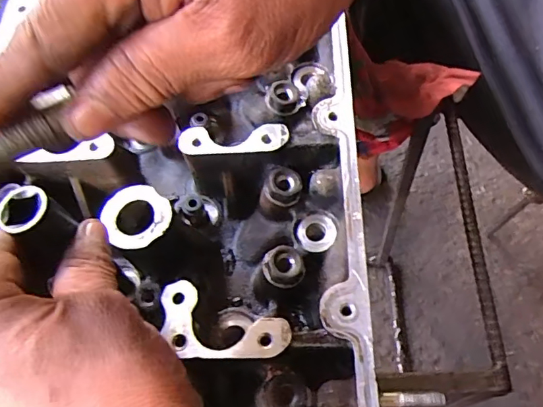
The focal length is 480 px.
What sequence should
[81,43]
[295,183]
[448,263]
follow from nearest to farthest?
[81,43] < [295,183] < [448,263]

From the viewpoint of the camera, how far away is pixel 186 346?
21.2 centimetres

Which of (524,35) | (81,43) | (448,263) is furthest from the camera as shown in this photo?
(448,263)

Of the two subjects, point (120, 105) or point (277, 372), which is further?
point (277, 372)

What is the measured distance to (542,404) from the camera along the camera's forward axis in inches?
26.44

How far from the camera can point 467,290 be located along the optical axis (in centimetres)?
74.6

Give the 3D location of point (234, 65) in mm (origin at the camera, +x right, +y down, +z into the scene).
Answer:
(-12, -44, 153)

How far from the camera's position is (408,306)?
73.8 cm

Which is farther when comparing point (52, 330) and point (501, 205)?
point (501, 205)

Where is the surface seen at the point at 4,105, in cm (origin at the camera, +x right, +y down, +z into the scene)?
(-8.4, -3.1, 15.2)

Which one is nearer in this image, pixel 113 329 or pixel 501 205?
pixel 113 329

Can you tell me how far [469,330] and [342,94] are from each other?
1.916ft

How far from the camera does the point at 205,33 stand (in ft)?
0.481

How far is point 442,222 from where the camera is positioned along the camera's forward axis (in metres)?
0.801

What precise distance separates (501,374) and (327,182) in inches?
6.86

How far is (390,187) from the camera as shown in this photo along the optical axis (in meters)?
0.841

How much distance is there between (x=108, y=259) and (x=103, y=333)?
53mm

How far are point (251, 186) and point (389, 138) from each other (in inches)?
9.81

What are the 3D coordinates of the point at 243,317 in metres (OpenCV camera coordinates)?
(-0.015, 0.060, 0.254)

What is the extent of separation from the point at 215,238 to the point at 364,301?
0.107 m

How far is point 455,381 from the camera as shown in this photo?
0.306 meters

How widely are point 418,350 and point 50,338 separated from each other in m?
0.654

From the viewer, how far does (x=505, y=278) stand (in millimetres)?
748
